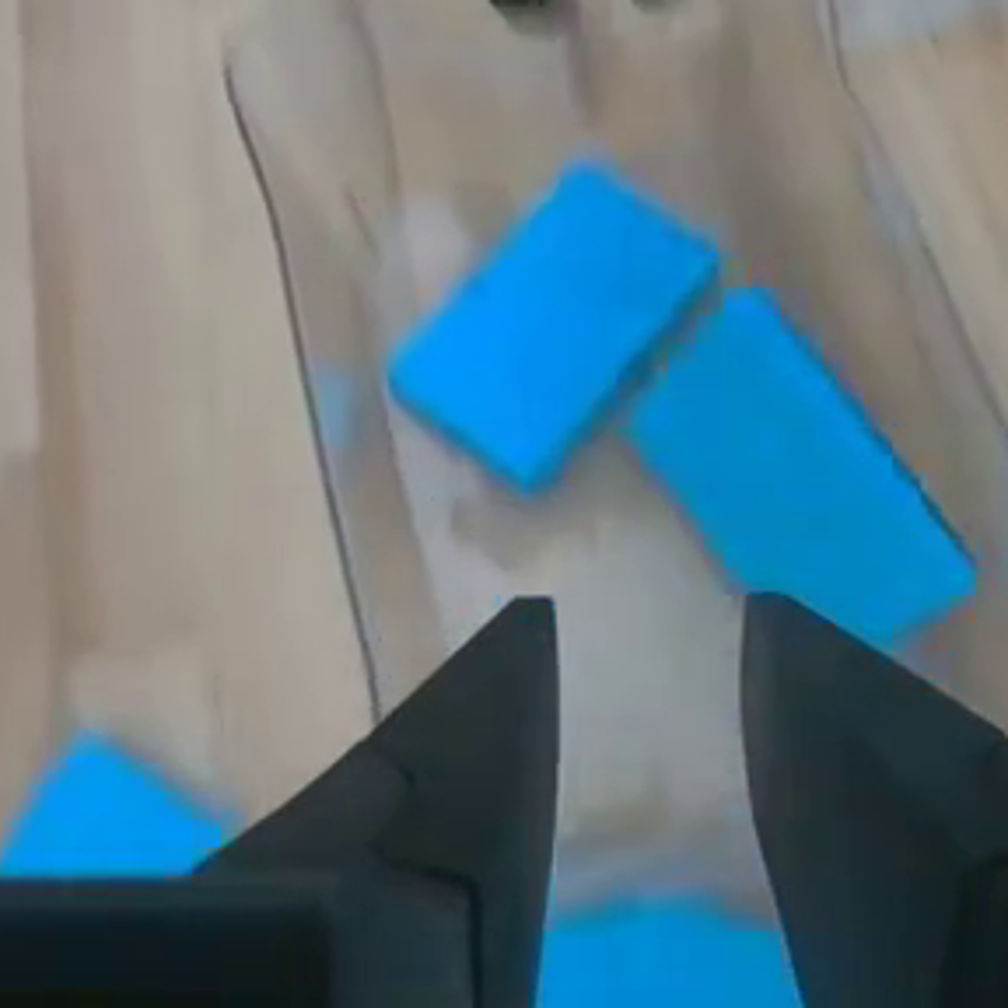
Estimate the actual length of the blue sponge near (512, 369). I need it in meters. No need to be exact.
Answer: 0.10 m
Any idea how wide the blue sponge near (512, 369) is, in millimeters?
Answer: 60 mm
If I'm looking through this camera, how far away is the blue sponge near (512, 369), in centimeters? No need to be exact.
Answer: 36 cm
